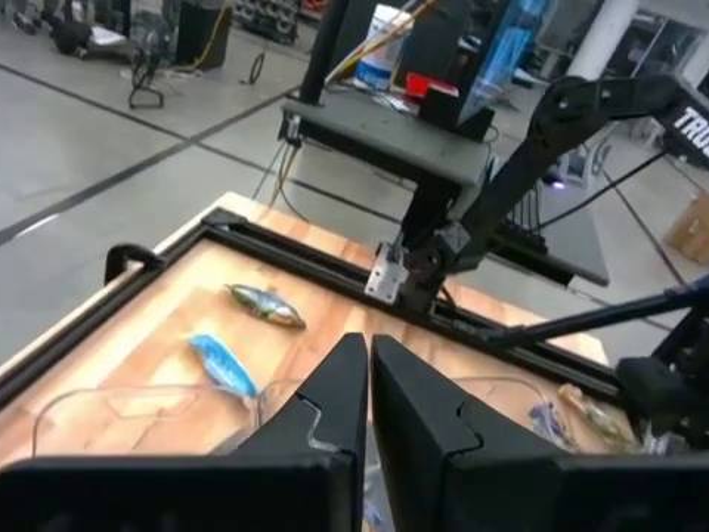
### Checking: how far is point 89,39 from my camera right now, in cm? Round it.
347cm.

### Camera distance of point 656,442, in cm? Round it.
67cm.

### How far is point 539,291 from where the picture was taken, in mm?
2697mm.

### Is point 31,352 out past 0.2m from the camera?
Yep.

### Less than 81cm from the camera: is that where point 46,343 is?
Yep.

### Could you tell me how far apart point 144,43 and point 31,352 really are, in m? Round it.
3.77m.

